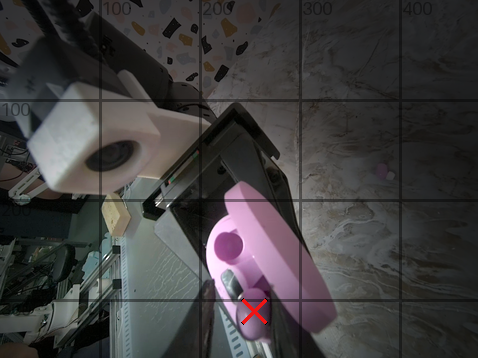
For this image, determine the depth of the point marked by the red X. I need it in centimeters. 9.0
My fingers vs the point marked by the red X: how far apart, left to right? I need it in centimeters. right by 0.6
